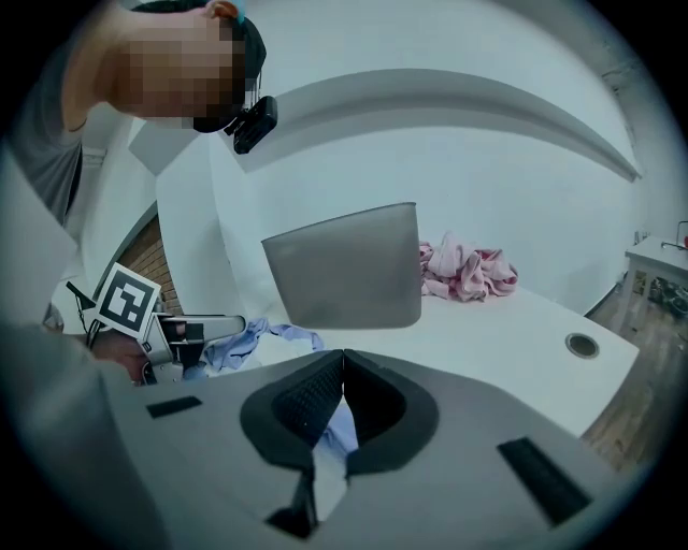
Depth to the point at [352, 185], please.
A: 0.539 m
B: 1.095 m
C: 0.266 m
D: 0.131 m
A: 0.539 m
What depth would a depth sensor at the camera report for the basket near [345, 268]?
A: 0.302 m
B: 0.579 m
A: 0.302 m
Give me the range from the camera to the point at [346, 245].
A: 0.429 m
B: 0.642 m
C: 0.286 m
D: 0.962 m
C: 0.286 m
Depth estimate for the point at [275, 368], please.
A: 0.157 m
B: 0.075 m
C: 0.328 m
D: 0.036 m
B: 0.075 m
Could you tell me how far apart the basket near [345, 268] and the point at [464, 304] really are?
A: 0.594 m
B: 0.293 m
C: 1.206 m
B: 0.293 m
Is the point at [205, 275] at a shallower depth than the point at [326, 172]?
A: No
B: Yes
B: Yes
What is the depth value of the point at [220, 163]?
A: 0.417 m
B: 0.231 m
A: 0.417 m
